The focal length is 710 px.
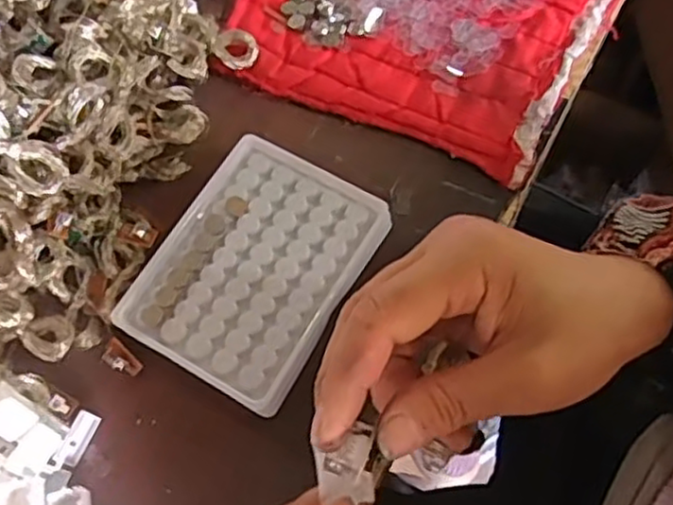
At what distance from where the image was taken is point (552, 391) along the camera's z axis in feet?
0.799

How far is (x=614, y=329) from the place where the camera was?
9.67 inches

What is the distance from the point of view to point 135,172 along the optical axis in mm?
413

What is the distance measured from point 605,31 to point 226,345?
0.314 meters

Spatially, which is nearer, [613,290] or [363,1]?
[613,290]

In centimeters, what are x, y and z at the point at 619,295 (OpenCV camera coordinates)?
(10.1, 1.5, 25.4)

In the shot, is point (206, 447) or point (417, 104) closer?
point (206, 447)

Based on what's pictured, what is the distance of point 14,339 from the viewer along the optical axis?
375mm

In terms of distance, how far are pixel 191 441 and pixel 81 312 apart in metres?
0.093

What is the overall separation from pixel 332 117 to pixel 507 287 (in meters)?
0.231

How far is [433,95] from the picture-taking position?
43.5 centimetres

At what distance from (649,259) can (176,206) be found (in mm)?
261

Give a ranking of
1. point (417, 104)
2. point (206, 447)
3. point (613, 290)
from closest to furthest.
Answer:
point (613, 290)
point (206, 447)
point (417, 104)

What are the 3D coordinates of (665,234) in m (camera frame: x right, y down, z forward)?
(0.129, -0.007, 0.277)

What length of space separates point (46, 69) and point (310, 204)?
6.15 inches

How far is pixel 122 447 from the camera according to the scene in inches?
14.46

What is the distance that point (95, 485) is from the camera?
0.360 m

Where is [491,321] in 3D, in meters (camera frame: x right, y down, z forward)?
(0.054, 0.024, 0.247)

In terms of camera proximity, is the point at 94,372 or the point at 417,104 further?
the point at 417,104

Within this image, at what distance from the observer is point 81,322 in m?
0.384

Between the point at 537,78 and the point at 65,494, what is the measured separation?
14.12 inches

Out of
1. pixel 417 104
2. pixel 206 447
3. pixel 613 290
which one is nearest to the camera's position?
pixel 613 290

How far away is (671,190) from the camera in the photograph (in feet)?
2.726
